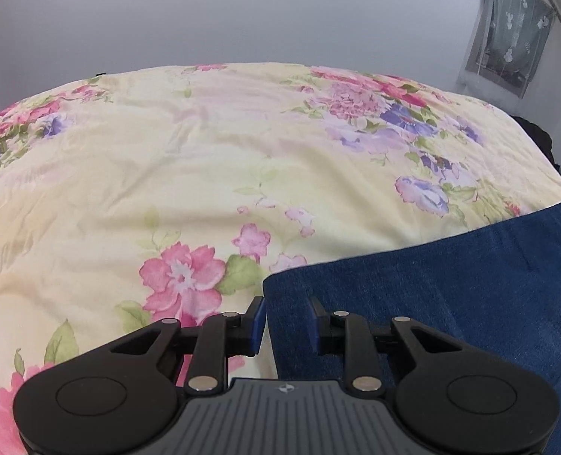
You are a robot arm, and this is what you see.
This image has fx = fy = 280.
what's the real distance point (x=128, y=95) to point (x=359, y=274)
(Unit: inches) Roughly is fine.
20
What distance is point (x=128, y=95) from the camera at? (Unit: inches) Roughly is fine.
17
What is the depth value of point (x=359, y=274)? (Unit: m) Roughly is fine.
0.21
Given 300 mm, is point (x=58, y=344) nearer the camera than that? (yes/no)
yes
